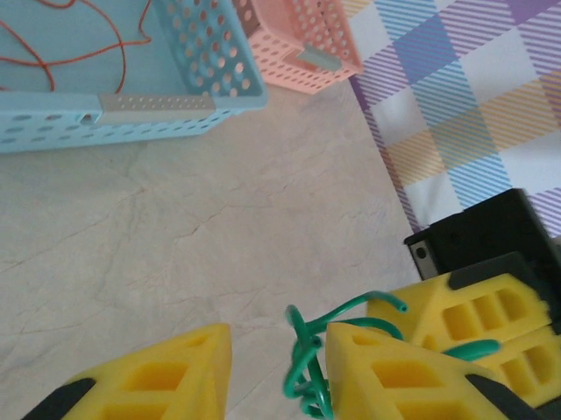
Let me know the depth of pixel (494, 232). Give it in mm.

145 mm.

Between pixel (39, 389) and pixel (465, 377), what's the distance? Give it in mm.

218 mm.

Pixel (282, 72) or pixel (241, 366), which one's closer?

Pixel (241, 366).

